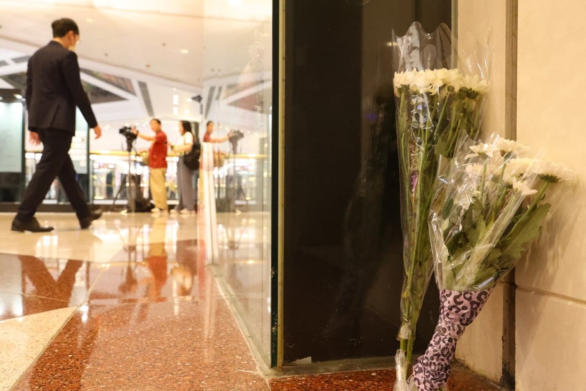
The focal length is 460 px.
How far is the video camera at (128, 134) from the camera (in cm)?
818.0
